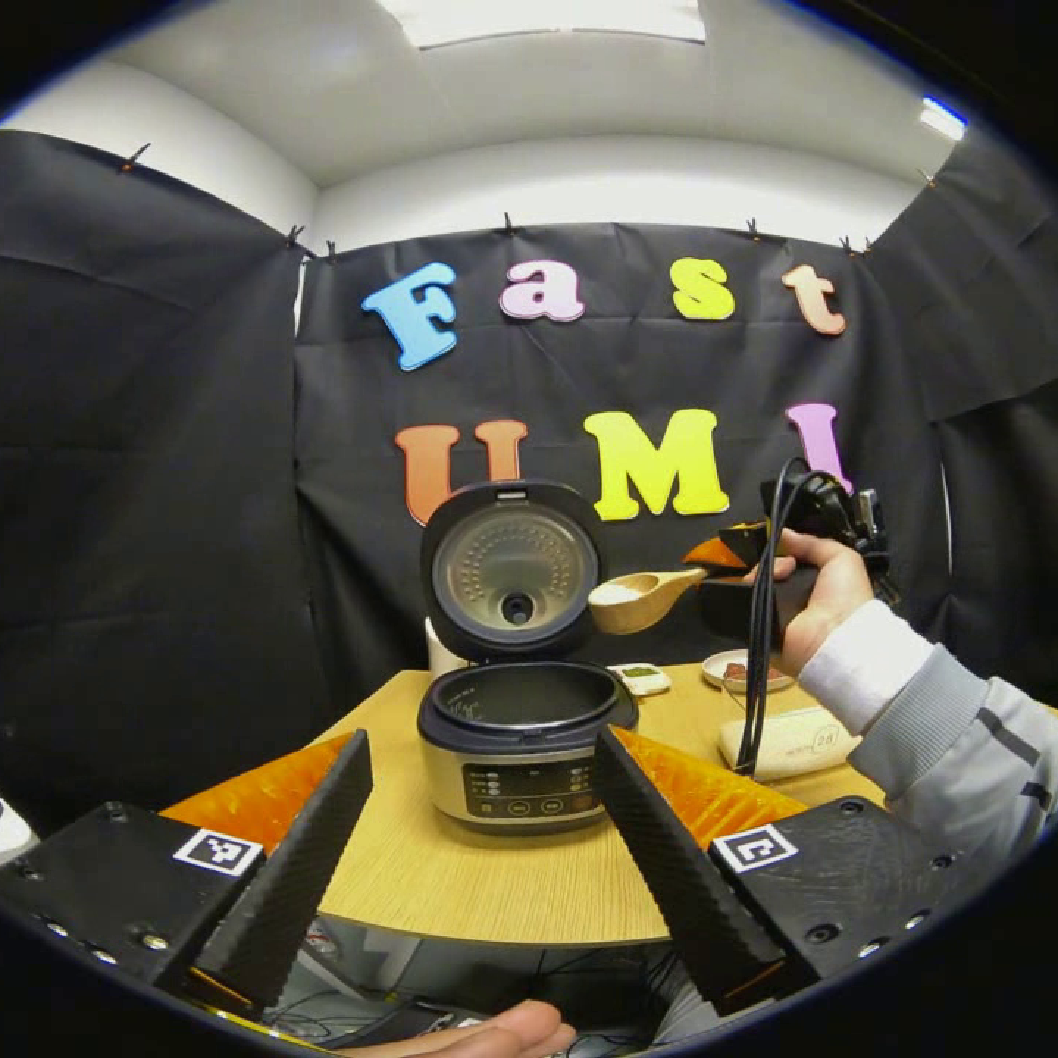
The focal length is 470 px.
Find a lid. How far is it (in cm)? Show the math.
Position in the image: (507, 541)
Opposite edges: (422, 577), (600, 560)
Span in pixels = √((600 − 422)² + (577 − 560)²) = 179 px
Actual span ≈ 22.3 cm
Depth = focal length × actual span ÷ span in pixels = 470 × 22.3 ÷ 179 = 58.6 cm
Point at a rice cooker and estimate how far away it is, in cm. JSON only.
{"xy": [515, 710], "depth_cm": 55.4}
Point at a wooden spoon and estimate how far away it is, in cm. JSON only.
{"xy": [632, 600], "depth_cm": 42.6}
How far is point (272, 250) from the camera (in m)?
1.066
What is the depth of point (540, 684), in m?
0.563
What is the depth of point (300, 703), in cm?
108.0
